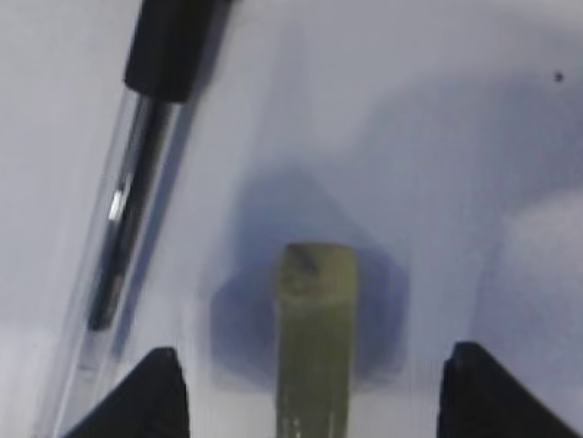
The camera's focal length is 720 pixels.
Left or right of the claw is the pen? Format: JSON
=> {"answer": "left"}
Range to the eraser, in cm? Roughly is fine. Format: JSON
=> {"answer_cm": 11}
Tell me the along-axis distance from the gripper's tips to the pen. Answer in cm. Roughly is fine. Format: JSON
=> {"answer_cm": 1}
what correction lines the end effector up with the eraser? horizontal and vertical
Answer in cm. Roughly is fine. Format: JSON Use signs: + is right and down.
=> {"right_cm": 0, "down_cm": -1}
